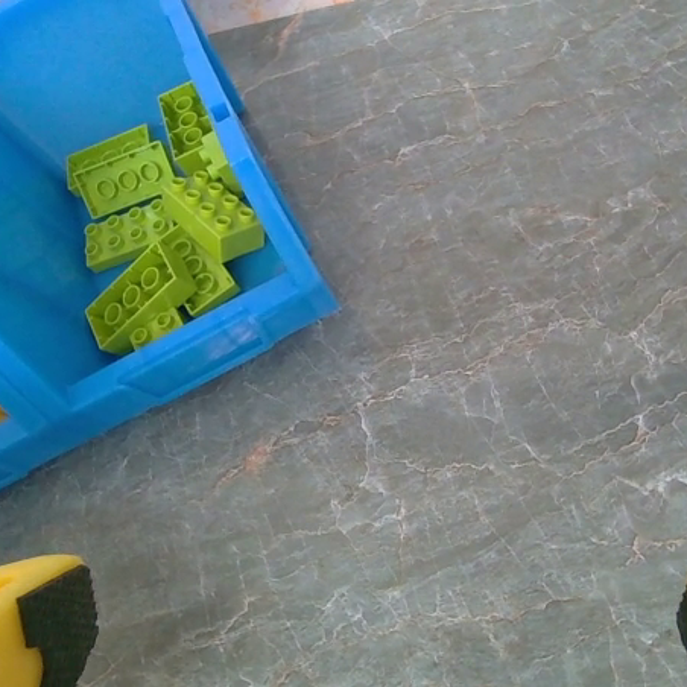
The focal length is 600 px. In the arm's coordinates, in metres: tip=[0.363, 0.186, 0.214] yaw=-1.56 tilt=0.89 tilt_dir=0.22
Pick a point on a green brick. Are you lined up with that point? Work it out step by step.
Green brick: at (129, 140)
Going straight down, the gripper lands at: (493, 604)
Offset right in the image ≈ -0.228 m
Offset up in the image ≈ 0.300 m
Image right, in the arm's axes = (cos(yaw), sin(yaw)) = (cos(-1.56), sin(-1.56)) = (0.011, -1.000)
Image up, in the arm's axes = (-sin(yaw), cos(yaw)) = (1.000, 0.011)
Move = offset right × image right + offset up × image up = -0.228 × (0.011, -1.000) + 0.300 × (1.000, 0.011) = (0.297, 0.231) m
Goal = tip + move = (0.363, 0.186) + (0.297, 0.231) = (0.660, 0.417) m
Distance to move = √(0.297² + 0.231²) = 0.376 m
Lined up (within 0.02 m)? 0.376 ≥ 0.02, so no
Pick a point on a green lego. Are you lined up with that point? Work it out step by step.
Green lego: at (212, 213)
Going straight down, the gripper lands at: (493, 604)
Offset right in the image ≈ -0.145 m
Offset up in the image ≈ 0.212 m
Image right, in the arm's axes = (cos(yaw), sin(yaw)) = (cos(-1.56), sin(-1.56)) = (0.011, -1.000)
Image up, in the arm's axes = (-sin(yaw), cos(yaw)) = (1.000, 0.011)
Move = offset right × image right + offset up × image up = -0.145 × (0.011, -1.000) + 0.212 × (1.000, 0.011) = (0.210, 0.147) m
Goal = tip + move = (0.363, 0.186) + (0.210, 0.147) = (0.573, 0.333) m
Distance to move = √(0.210² + 0.147²) = 0.256 m
Lined up (within 0.02 m)? 0.256 ≥ 0.02, so no
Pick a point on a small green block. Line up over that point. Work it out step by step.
Small green block: at (157, 284)
Going straight down, the gripper lands at: (493, 604)
Offset right in the image ≈ -0.173 m
Offset up in the image ≈ 0.168 m
Image right, in the arm's axes = (cos(yaw), sin(yaw)) = (cos(-1.56), sin(-1.56)) = (0.011, -1.000)
Image up, in the arm's axes = (-sin(yaw), cos(yaw)) = (1.000, 0.011)
Move = offset right × image right + offset up × image up = -0.173 × (0.011, -1.000) + 0.168 × (1.000, 0.011) = (0.166, 0.175) m
Goal = tip + move = (0.363, 0.186) + (0.166, 0.175) = (0.529, 0.361) m
Distance to move = √(0.166² + 0.175²) = 0.241 m
Lined up already (within 0.02 m)? 0.241 ≥ 0.02, so no
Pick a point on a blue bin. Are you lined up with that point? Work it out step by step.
Blue bin: at (29, 82)
Going straight down, the gripper lands at: (493, 604)
Offset right in the image ≈ -0.260 m
Offset up in the image ≈ 0.302 m
Image right, in the arm's axes = (cos(yaw), sin(yaw)) = (cos(-1.56), sin(-1.56)) = (0.011, -1.000)
Image up, in the arm's axes = (-sin(yaw), cos(yaw)) = (1.000, 0.011)
Move = offset right × image right + offset up × image up = -0.260 × (0.011, -1.000) + 0.302 × (1.000, 0.011) = (0.299, 0.263) m
Goal = tip + move = (0.363, 0.186) + (0.299, 0.263) = (0.662, 0.449) m
Distance to move = √(0.299² + 0.263²) = 0.398 m
Lined up (within 0.02 m)? 0.398 ≥ 0.02, so no
